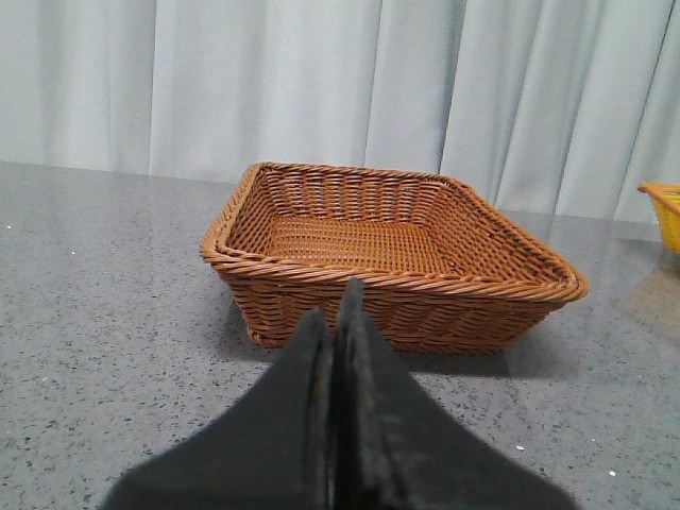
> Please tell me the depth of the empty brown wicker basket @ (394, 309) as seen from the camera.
12.4 inches
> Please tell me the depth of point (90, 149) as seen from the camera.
30.3 inches
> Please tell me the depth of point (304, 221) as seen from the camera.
23.3 inches
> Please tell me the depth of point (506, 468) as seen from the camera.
2.5 inches
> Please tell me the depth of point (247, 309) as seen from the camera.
12.6 inches
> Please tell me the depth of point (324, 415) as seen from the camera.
3.5 inches
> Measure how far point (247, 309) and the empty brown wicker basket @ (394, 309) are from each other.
3.6 inches
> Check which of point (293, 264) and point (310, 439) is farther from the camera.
Point (293, 264)
